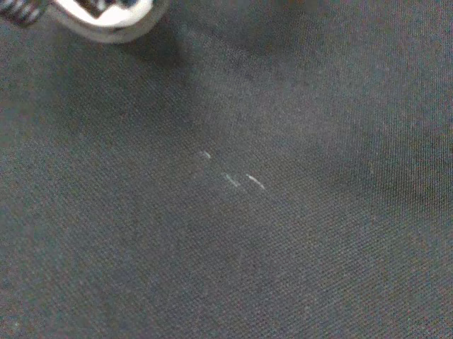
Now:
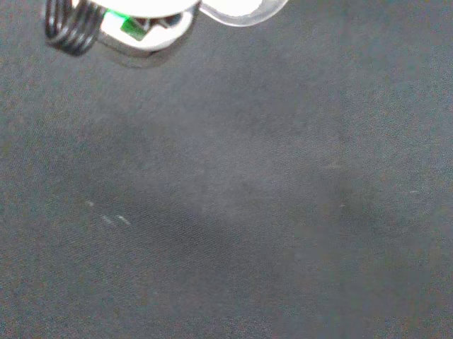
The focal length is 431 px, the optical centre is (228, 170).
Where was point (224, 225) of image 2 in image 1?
[400, 197]
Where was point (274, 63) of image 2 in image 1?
out of view
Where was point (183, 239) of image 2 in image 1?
[341, 215]
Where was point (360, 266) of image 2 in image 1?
out of view
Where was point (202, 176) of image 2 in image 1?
[360, 120]
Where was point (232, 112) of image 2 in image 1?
[395, 26]
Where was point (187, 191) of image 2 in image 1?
[340, 143]
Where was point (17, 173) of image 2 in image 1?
[96, 107]
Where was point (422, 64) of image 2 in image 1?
out of view
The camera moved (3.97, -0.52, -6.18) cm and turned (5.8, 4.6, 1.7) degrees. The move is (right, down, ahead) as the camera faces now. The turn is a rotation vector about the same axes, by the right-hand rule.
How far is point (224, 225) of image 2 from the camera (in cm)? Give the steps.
In image 1: (400, 197)
Lens distortion: small
Without the rotation = (400, 197) rotated by (-5.8, -4.6, -1.7) degrees = (364, 235)
Parallax in x = 364 − 224 = 140 px
Pixels from centre = 364 − 228 = 136 px
Depth = (focal length × move right − pixels from centre × move ahead) ÷ parallax = (431 × 3.97 − 136 × (-6.18)) ÷ 140 = (1711.07 − (-840.48)) ÷ 140 = 2551.55 ÷ 140 = 18.2 cm
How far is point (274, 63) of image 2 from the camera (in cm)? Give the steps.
In image 1: out of view, so can't triangulate
Estimated depth ≈ 23.5 cm
